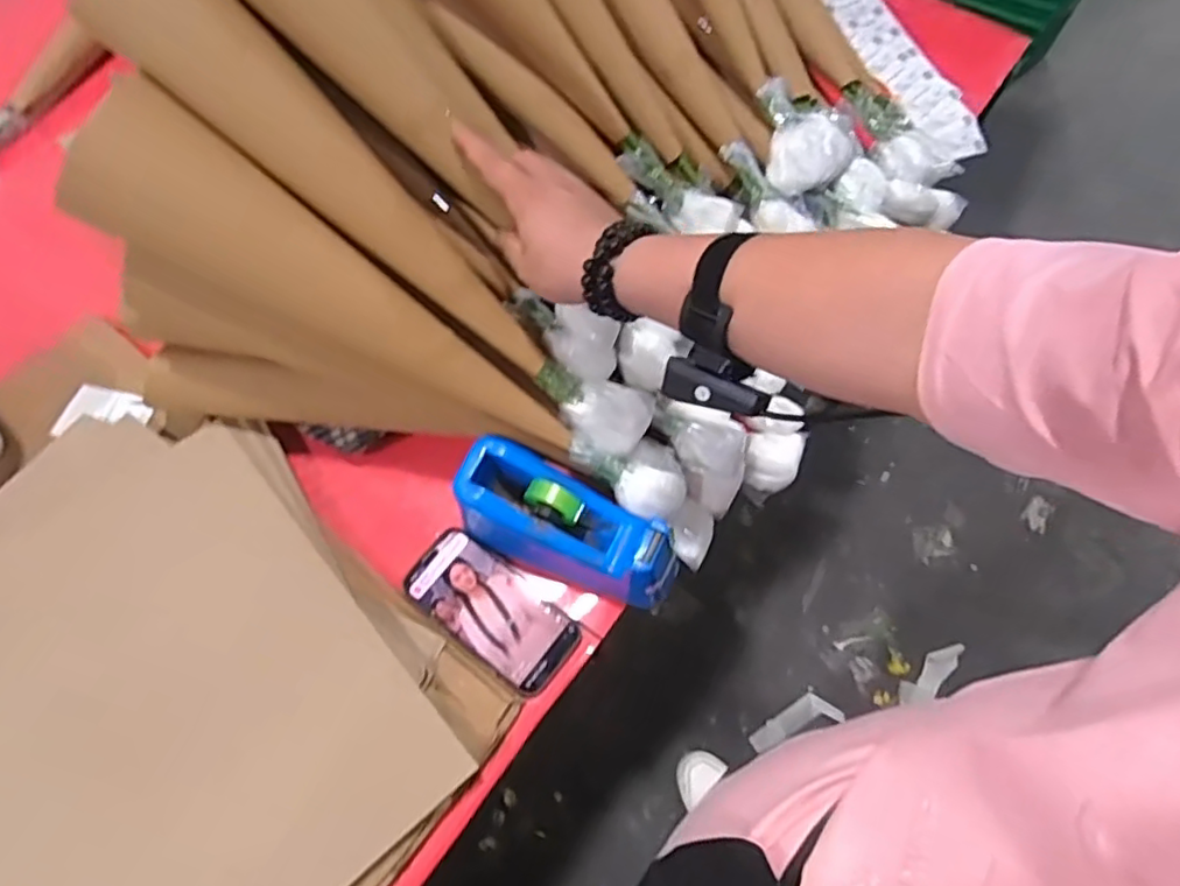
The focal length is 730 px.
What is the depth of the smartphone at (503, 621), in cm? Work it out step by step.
Edges: (425, 553), (559, 668)
True span across the line of sight: about 16.3 cm
Span in the image = sqrt((559 - 425)^2 + (668 - 553)^2) = 177 px
Distance = focal length * true span / span in the image = 730 * 16.3 / 177 = 67.2 cm
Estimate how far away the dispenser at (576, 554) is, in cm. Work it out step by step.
Edges: (457, 470), (670, 588)
True span across the line of sight: about 21.7 cm
Span in the image = sqrt((670 - 457)^2 + (588 - 470)^2) = 244 px
Distance = focal length * true span / span in the image = 730 * 21.7 / 244 = 64.9 cm
